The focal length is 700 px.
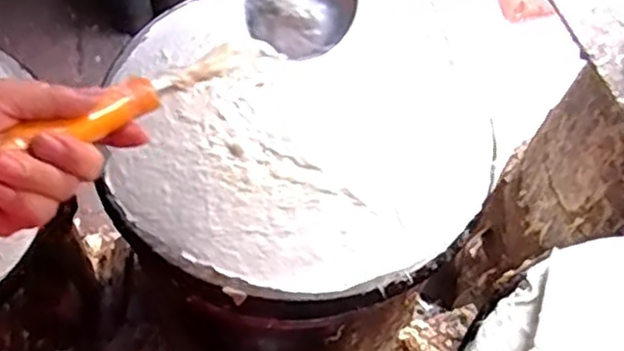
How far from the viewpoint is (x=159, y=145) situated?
2.093 ft

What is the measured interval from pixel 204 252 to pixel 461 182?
0.827ft

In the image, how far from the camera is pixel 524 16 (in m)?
2.30

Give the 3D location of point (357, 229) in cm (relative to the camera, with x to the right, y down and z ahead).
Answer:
(3.9, 4.7, 60.9)

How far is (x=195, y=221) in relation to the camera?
601 mm

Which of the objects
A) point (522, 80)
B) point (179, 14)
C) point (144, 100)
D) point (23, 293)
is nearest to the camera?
point (144, 100)

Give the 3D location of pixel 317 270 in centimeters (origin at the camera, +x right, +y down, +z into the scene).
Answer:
(0.5, 7.9, 58.4)

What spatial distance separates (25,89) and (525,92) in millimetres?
2212

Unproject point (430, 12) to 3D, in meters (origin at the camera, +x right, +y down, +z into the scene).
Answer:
(0.346, -0.478, 2.052)

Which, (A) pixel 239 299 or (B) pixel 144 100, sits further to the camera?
(A) pixel 239 299

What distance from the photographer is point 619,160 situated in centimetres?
82.0

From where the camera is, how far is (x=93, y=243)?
37.86 inches

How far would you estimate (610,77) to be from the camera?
0.75 metres

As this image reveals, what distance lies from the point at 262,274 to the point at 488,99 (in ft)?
6.43

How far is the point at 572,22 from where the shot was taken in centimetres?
78.7

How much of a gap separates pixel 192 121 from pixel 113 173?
3.45 inches

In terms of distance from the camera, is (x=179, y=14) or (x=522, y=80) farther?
(x=522, y=80)

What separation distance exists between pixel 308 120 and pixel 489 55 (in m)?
1.84

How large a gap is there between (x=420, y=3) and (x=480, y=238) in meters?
1.06

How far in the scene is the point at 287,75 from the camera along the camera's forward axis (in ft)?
2.25

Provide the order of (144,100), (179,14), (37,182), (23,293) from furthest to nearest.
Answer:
(179,14) → (23,293) → (144,100) → (37,182)

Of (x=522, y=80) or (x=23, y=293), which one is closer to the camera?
(x=23, y=293)

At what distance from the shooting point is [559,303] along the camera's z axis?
1.867 feet
